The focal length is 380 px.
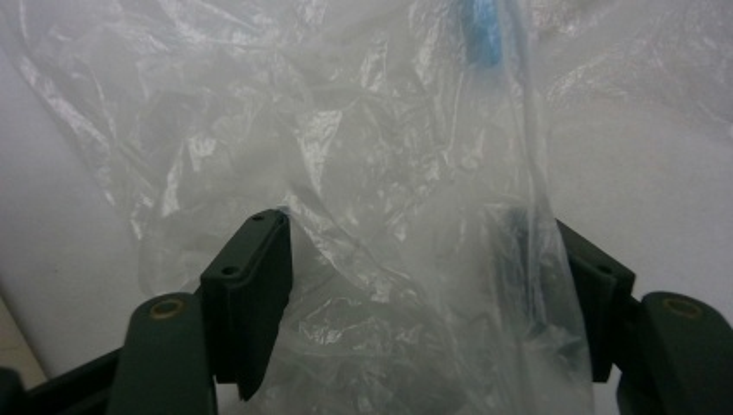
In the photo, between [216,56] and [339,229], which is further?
[216,56]

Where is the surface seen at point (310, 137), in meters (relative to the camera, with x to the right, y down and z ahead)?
(-0.015, -0.019, 0.100)

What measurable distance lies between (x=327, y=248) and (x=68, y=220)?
0.283 feet

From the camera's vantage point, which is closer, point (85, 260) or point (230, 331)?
point (230, 331)

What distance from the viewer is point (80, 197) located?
4.62 inches

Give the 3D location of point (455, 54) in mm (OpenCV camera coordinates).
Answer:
(25, -42, 103)

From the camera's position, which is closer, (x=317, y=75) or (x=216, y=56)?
(x=317, y=75)

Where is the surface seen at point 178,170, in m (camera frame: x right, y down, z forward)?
(-0.048, -0.010, 0.096)

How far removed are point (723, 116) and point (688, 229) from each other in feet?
0.139

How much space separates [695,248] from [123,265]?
0.159 meters

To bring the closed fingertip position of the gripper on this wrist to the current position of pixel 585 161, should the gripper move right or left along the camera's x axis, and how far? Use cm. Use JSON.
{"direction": "right", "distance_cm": 6.1}

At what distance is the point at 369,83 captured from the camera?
0.103 meters

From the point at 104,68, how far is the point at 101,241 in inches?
2.33

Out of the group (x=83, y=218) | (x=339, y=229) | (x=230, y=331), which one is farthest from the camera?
(x=83, y=218)

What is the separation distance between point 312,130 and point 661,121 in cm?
11.5

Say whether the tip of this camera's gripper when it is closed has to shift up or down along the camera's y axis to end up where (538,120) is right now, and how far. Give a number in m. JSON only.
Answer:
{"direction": "up", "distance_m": 0.030}

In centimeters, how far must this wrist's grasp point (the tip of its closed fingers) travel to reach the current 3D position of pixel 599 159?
7.0

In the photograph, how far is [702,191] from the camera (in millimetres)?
114

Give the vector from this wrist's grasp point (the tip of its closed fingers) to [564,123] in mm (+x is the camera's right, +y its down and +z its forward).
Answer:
(54, -35, 6)

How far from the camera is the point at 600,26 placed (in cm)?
13.1

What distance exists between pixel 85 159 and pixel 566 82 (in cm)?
16.0

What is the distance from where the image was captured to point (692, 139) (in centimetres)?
12.0

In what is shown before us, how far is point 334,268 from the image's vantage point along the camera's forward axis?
0.094 metres

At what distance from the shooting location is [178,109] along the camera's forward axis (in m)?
0.100

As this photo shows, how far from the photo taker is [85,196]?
11.7 centimetres

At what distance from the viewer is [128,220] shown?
94mm

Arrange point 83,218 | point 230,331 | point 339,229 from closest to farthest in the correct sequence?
point 230,331 → point 339,229 → point 83,218
